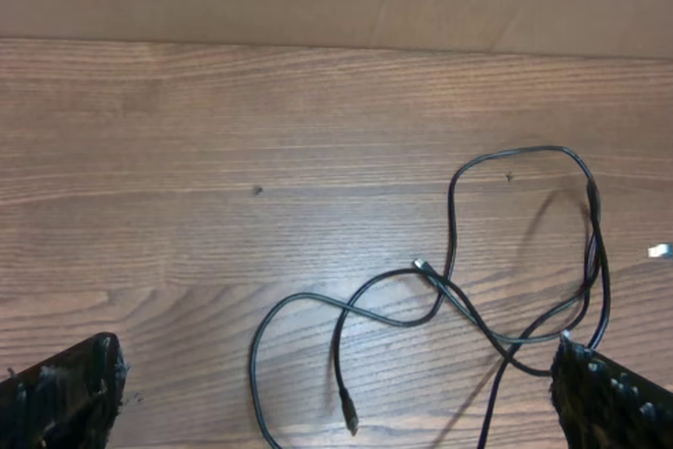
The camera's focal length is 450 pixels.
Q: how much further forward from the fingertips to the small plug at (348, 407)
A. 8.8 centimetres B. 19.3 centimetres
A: B
